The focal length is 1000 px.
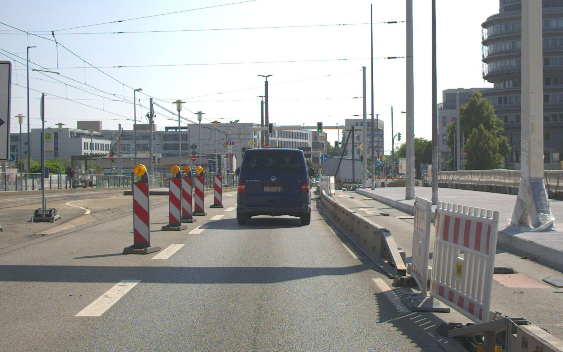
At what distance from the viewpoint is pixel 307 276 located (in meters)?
13.5

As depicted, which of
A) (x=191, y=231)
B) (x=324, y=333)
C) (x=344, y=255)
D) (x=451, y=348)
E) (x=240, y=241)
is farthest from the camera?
(x=191, y=231)

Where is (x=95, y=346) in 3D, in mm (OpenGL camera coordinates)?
(-1499, -1410, -8170)

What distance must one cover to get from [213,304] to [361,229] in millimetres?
9940

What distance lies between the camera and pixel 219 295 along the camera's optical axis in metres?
11.5

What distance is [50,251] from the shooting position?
16.6 meters

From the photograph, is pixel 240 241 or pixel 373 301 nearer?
pixel 373 301

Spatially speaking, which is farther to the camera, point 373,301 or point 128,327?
point 373,301

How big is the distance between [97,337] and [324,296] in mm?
3503

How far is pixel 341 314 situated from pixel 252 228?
13.4m

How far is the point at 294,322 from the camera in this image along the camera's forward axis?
9497mm

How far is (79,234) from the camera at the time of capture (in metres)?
20.6

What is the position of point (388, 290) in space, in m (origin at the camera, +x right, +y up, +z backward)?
(1.31, -1.40, -12.01)

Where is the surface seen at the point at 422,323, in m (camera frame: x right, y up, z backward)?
(1.37, -1.43, -9.61)

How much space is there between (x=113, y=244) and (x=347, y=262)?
16.4 feet

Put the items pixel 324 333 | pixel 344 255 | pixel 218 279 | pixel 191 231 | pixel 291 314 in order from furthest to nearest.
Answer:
pixel 191 231
pixel 344 255
pixel 218 279
pixel 291 314
pixel 324 333

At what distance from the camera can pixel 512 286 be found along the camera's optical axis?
41.5 ft

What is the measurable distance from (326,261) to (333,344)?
23.1 ft

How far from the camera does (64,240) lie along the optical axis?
19.0 meters

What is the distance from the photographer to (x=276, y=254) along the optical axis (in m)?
16.6

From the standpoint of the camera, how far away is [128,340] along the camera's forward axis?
8473 millimetres

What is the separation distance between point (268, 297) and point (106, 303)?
1.85m
